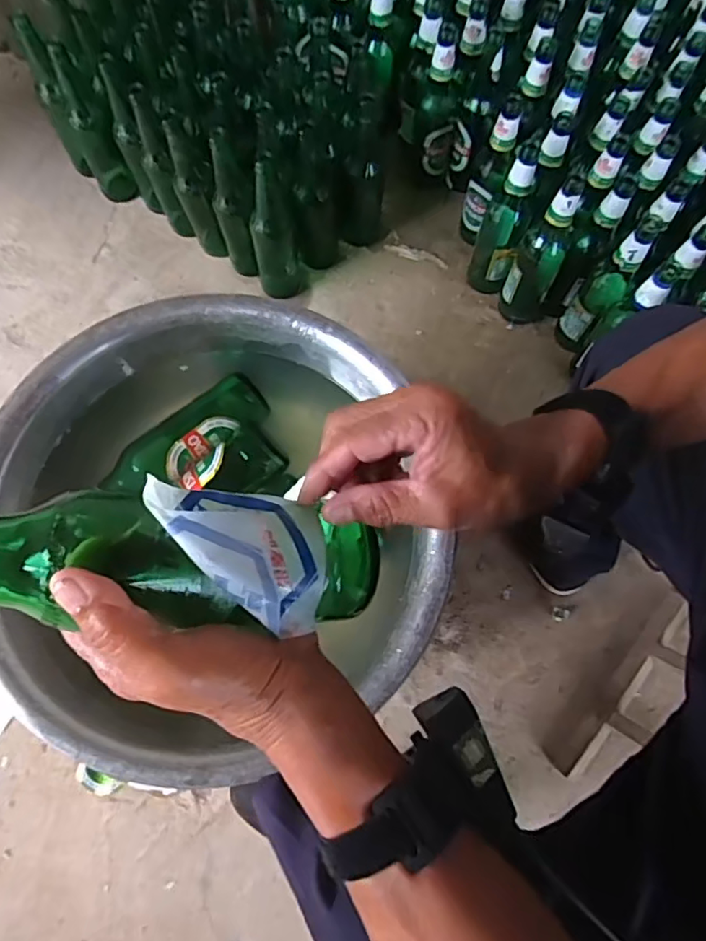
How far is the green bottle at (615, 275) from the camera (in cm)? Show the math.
Endpoints: (661, 225), (557, 341)
Actual size ≈ 23.2 cm
Size in pixels = √((661 − 557)² + (341 − 225)²) = 156 px
Focal length ≈ 580 px
Distance = focal length × actual size ÷ size in pixels = 580 × 23.2 ÷ 156 = 86.3 cm
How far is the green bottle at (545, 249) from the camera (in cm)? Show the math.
Endpoints: (577, 174), (513, 324)
Actual size ≈ 24.4 cm
Size in pixels = √((577 − 513)² + (324 − 174)²) = 163 px
Distance = focal length × actual size ÷ size in pixels = 580 × 24.4 ÷ 163 = 86.8 cm
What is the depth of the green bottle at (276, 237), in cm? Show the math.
Endpoints: (257, 160), (286, 298)
Actual size ≈ 21.0 cm
Size in pixels = √((286 − 257)² + (298 − 160)²) = 141 px
Distance = focal length × actual size ÷ size in pixels = 580 × 21.0 ÷ 141 = 86.4 cm
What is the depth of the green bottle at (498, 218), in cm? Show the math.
Endpoints: (535, 143), (478, 291)
Actual size ≈ 24.6 cm
Size in pixels = √((535 − 478)² + (291 − 143)²) = 159 px
Distance = focal length × actual size ÷ size in pixels = 580 × 24.6 ÷ 159 = 89.7 cm
